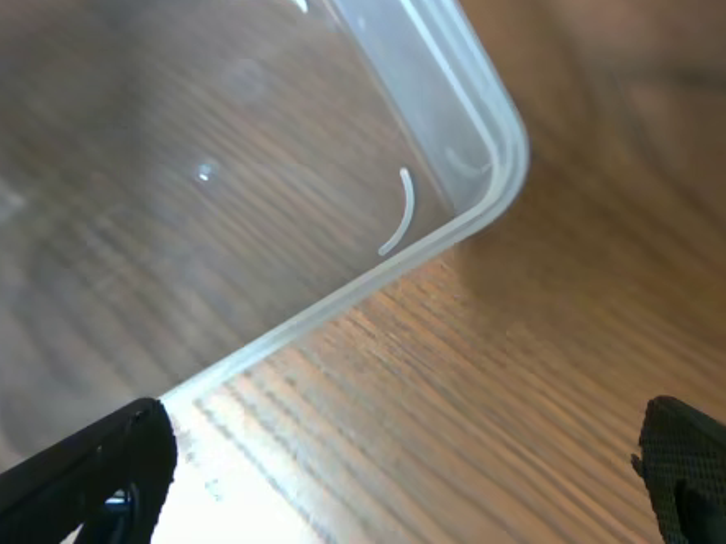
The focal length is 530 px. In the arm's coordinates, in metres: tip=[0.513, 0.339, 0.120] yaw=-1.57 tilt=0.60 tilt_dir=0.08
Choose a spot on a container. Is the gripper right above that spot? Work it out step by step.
Container: pixel (199, 135)
Going straight down, the gripper lands at: (414, 382)
Gap right in the image ≈ -0.098 m
Gap up in the image ≈ 0.108 m
Image right, in the arm's axes = (cos(yaw), sin(yaw)) = (cos(-1.57), sin(-1.57)) = (0.001, -1.000)
Image up, in the arm's axes = (-sin(yaw), cos(yaw)) = (1.000, 0.001)
Move = gap right * image right + gap up * image up = -0.098 * (0.001, -1.000) + 0.108 * (1.000, 0.001) = (0.108, 0.098) m
New position = tip + move = (0.513, 0.339) + (0.108, 0.098) = (0.621, 0.437) m
Length of the move = sqrt(0.108^2 + 0.098^2) = 0.146 m
Lined up (within 0.02 m)? 0.146 >= 0.02, so no
